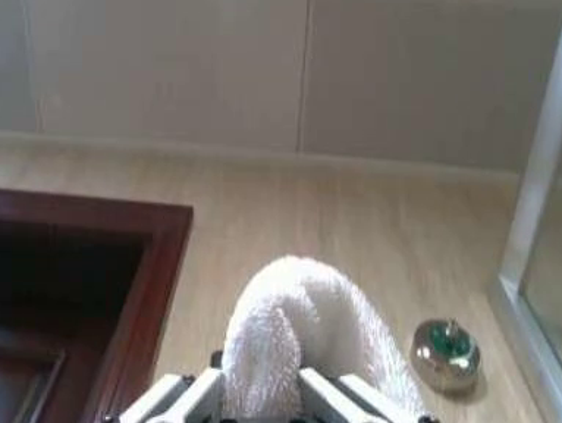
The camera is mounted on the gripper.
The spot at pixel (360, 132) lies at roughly 1098 mm from the camera.
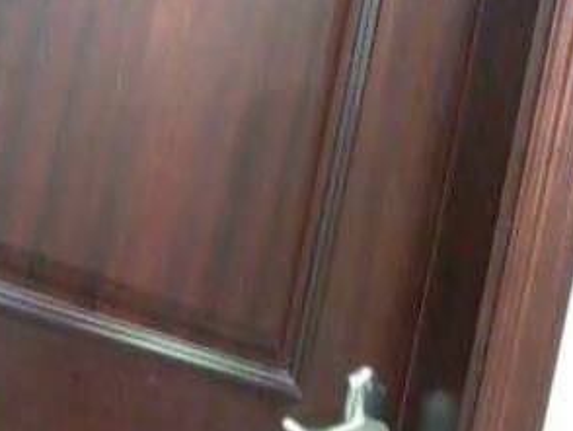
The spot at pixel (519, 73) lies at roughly 727 mm from the camera.
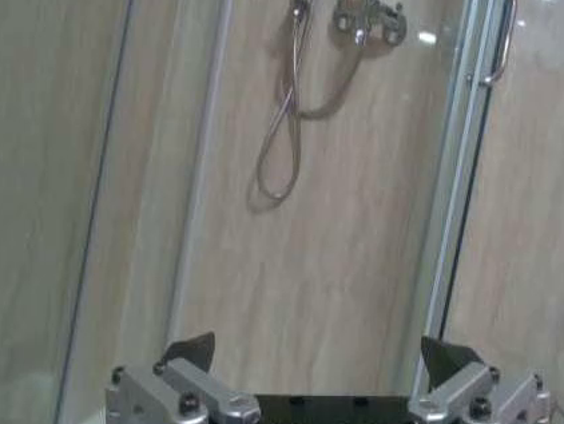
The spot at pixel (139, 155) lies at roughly 1311 mm from the camera.
